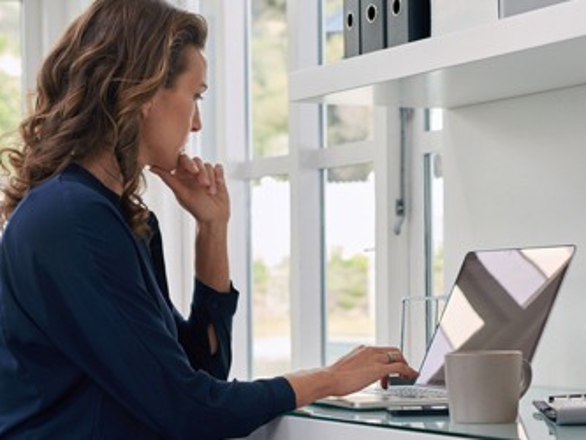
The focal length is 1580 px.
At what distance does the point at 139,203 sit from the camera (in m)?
2.12

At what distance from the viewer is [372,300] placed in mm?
3291

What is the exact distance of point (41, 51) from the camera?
4.58 metres

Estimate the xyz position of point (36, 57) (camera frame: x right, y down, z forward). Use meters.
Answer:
(-0.73, -0.47, 4.58)

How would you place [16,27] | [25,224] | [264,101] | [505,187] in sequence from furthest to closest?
[16,27], [264,101], [505,187], [25,224]

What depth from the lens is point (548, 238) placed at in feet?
8.32

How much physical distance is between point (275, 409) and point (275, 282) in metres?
1.91

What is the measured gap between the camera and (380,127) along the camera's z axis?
10.2ft

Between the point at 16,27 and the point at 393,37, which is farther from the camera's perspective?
the point at 16,27

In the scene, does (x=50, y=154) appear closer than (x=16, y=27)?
Yes

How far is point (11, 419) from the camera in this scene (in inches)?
74.7

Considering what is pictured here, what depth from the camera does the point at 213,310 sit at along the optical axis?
2343mm

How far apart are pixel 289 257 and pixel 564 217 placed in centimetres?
123

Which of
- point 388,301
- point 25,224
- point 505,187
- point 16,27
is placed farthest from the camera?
point 16,27

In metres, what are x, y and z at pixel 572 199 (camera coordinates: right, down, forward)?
(0.44, -0.03, 2.48)

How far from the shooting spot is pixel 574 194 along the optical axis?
8.11 feet

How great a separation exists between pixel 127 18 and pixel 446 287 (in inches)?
37.9

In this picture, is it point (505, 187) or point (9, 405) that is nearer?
point (9, 405)

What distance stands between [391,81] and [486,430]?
2.57 ft

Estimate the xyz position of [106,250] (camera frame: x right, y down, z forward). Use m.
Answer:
(-0.21, 0.03, 1.81)

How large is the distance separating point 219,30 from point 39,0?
2.69 ft

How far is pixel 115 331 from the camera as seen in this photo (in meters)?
1.79

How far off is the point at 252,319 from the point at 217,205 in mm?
1567
